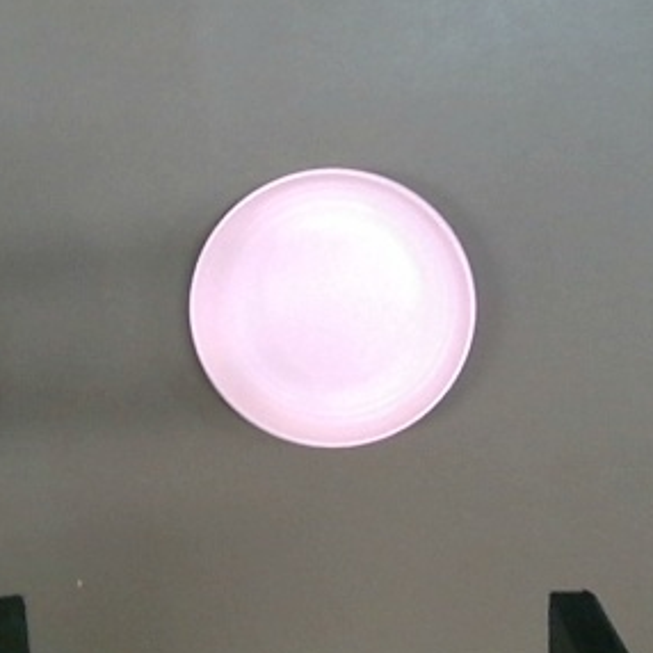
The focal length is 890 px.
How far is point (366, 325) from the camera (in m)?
0.634
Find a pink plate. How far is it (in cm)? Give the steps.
Pixel: (332, 307)
Edges: (188, 309), (476, 309)
Apparent size = 476 - 188 = 288 px
Actual size ≈ 20.1 cm
Distance from the camera = focal length * actual size / apparent size = 890 * 20.1 / 288 = 62.1 cm
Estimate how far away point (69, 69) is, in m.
0.612
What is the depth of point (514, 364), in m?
0.646
